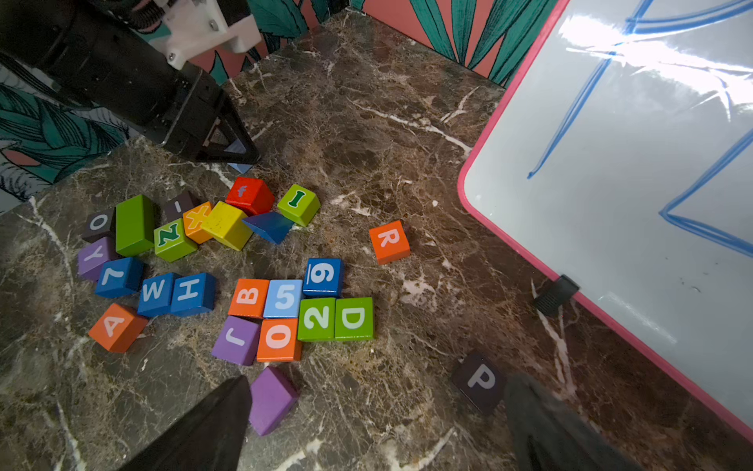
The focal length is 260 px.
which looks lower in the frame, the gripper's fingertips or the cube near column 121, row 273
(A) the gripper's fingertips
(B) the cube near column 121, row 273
A
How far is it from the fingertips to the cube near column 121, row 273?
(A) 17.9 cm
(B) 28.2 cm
B
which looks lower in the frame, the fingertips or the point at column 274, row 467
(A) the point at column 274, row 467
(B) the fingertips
A
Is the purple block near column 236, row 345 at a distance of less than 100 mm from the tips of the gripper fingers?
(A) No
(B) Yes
A
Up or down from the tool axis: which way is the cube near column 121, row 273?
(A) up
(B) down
B
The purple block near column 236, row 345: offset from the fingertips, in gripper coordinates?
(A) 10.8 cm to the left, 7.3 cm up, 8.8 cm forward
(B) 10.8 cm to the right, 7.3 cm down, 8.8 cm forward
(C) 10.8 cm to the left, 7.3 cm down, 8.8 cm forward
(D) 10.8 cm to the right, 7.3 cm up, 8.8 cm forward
C
